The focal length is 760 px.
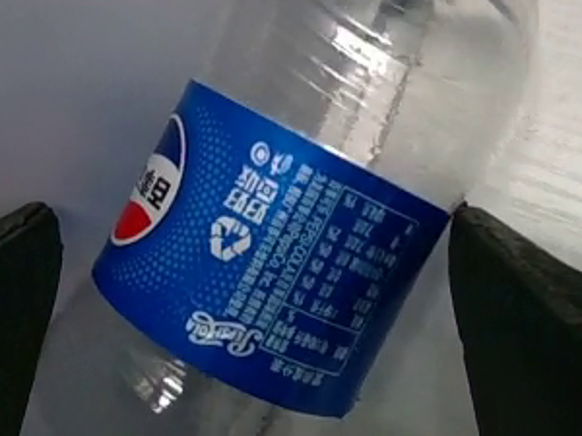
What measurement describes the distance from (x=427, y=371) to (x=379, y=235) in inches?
2.05

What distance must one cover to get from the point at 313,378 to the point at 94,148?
0.060 metres

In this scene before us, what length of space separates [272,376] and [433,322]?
0.174 feet

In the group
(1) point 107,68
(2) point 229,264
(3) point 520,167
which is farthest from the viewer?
(3) point 520,167

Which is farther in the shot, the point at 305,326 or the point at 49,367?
the point at 49,367

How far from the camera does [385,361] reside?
0.168 m

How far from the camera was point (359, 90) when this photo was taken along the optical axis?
12.4cm

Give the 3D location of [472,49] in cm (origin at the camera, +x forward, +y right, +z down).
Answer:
(13.1, 3.2, -2.9)

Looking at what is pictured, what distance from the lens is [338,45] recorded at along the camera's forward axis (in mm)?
125

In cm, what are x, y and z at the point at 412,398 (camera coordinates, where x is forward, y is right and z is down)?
(16.5, 2.5, 3.8)

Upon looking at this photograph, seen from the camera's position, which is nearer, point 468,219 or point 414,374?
point 468,219

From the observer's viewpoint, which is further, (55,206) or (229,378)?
(55,206)

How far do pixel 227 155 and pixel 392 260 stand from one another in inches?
1.28

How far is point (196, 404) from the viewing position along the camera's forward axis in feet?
0.435

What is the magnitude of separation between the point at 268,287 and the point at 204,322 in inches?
0.45

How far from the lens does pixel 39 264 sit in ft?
0.443

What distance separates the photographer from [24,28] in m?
0.121

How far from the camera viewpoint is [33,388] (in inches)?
5.77

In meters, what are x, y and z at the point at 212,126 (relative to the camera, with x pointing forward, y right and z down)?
(0.121, -0.013, -0.015)

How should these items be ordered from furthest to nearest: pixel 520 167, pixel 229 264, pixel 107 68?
pixel 520 167, pixel 107 68, pixel 229 264

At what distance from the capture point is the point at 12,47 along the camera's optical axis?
0.395 ft

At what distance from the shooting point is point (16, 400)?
5.01 inches

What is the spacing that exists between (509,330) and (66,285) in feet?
0.278
